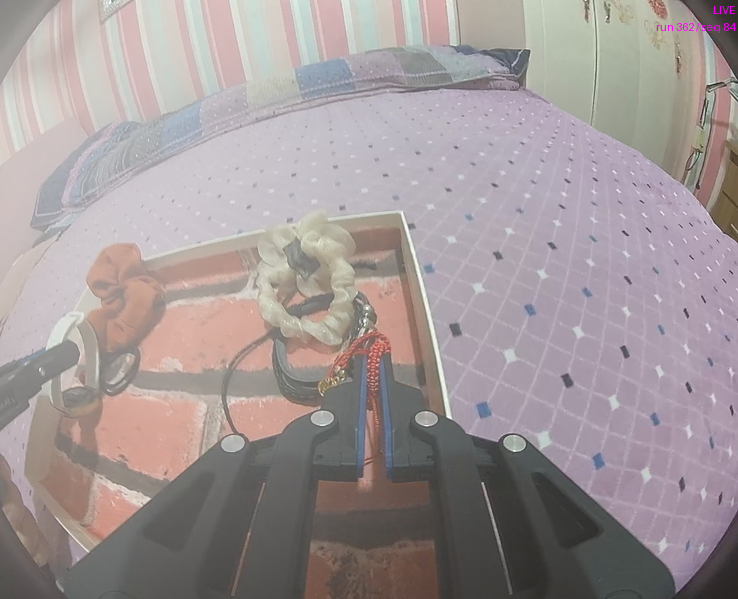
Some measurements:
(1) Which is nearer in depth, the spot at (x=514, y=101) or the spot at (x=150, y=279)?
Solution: Should be the spot at (x=150, y=279).
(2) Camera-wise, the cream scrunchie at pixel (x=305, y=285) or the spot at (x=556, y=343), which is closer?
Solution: Looks like the spot at (x=556, y=343).
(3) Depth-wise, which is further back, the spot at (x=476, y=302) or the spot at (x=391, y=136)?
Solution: The spot at (x=391, y=136), I'd say.
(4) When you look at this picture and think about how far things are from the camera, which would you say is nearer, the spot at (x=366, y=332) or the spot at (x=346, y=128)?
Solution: The spot at (x=366, y=332) is closer to the camera.
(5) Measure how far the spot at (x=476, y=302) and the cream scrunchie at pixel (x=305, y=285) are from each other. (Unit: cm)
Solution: Around 10.9 centimeters.
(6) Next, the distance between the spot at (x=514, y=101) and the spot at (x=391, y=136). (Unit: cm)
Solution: About 51.5 centimeters, straight-line.
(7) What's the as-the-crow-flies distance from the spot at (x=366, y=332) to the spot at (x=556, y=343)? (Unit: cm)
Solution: approx 11.1 centimeters
